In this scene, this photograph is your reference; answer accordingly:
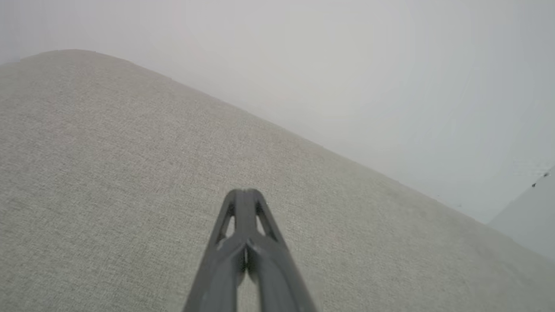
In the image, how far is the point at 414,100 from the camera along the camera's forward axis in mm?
661

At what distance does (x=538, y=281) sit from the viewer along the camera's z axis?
44.3cm

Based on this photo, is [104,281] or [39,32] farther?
[39,32]

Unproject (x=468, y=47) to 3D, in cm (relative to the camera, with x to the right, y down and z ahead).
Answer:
(37.6, -21.7, 60.3)

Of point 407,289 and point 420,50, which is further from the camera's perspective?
point 420,50

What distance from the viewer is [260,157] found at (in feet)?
1.187

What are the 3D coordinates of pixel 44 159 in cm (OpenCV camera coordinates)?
(-19.4, 0.3, 22.1)

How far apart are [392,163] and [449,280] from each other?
0.436 meters

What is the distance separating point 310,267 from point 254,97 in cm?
46.6

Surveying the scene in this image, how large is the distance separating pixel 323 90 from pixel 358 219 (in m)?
0.372

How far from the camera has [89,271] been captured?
175 mm

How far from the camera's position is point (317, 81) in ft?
2.092

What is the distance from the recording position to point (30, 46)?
1.925 ft

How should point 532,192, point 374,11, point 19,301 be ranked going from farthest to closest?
1. point 532,192
2. point 374,11
3. point 19,301

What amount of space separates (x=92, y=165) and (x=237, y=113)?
0.816ft

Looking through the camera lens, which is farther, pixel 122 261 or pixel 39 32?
pixel 39 32

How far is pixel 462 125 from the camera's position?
691 mm

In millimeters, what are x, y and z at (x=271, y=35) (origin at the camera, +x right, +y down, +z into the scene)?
(-13, -245, 587)

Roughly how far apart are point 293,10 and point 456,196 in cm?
62.1

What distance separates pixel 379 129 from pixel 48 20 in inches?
30.41

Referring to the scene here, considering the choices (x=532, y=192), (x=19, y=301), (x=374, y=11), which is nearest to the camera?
(x=19, y=301)

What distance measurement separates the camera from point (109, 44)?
591mm

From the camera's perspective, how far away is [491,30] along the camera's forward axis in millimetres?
586
